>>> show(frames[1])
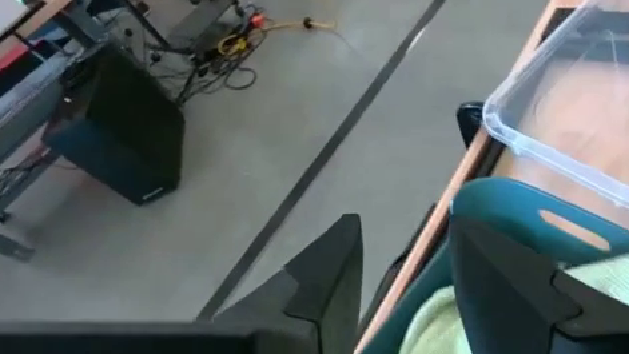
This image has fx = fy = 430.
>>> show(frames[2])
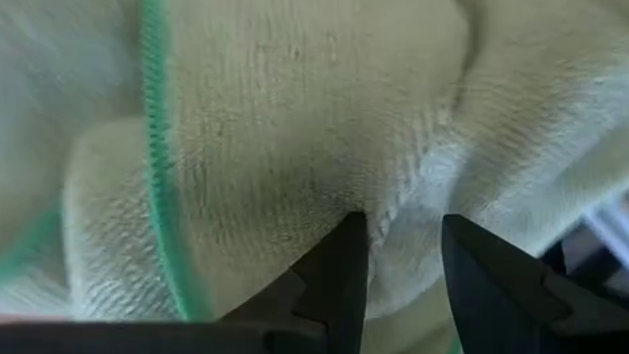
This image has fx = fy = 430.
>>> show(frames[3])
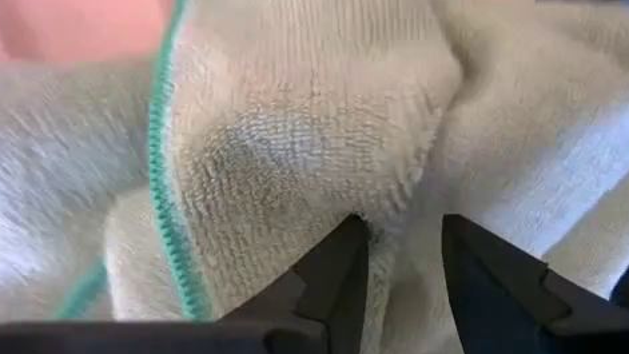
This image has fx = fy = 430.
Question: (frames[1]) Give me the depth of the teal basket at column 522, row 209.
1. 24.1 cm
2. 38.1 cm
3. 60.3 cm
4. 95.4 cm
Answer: 2. 38.1 cm

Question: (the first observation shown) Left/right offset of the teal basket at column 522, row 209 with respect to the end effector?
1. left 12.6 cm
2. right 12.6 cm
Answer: 2. right 12.6 cm

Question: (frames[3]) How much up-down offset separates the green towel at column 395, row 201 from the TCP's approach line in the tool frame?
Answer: Up 1.2 cm

